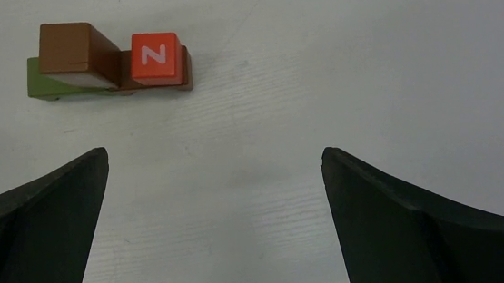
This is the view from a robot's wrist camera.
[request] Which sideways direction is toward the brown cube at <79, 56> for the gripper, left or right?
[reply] Left.
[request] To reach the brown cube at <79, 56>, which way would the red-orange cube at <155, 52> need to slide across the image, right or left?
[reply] Left.
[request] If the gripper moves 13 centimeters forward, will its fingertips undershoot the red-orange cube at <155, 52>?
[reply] Nope.
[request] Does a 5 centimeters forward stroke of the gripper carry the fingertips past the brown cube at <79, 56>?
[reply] Nope.
